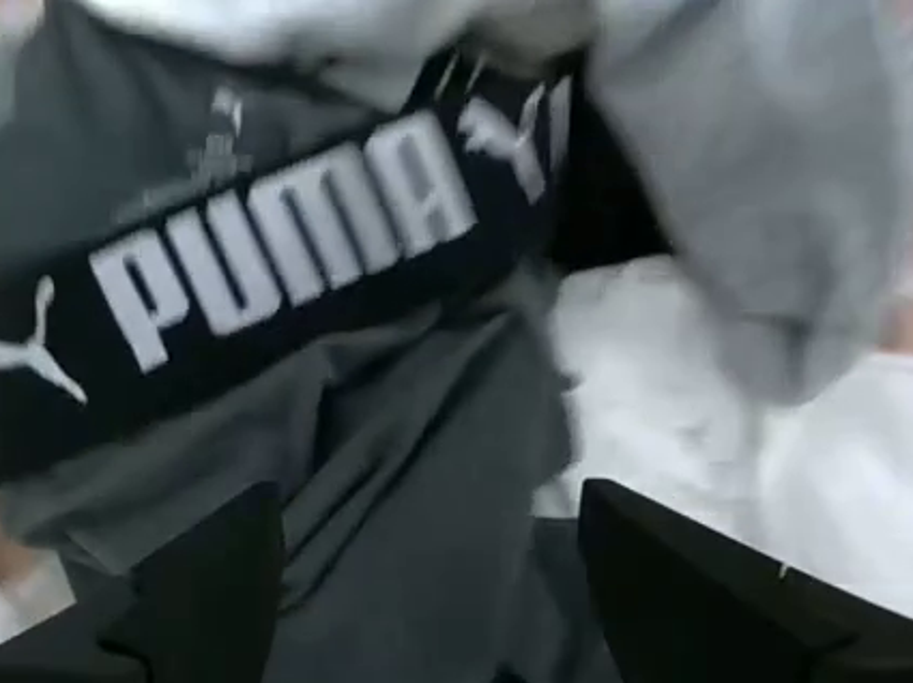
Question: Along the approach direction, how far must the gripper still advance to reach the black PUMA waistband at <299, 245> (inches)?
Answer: 2.5 in

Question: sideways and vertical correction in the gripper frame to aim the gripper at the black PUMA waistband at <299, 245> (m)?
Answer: 0.028 m to the left / 0.030 m up

